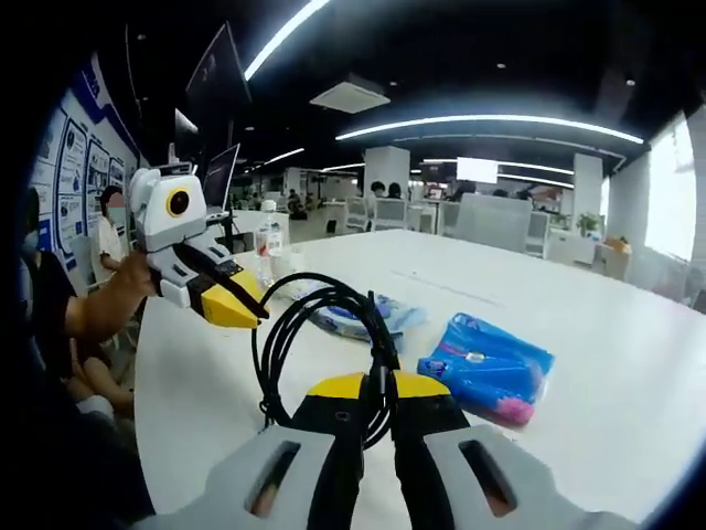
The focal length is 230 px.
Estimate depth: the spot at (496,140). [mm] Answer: Around 4107 millimeters
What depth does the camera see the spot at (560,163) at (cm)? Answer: Around 370.7 centimeters
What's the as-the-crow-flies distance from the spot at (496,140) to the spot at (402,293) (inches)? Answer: Around 212.3 inches
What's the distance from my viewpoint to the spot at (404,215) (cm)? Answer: Around 309.7 centimeters
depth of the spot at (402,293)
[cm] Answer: Around 45.5 centimeters
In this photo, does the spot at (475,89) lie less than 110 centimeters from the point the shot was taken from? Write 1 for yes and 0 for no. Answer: 0
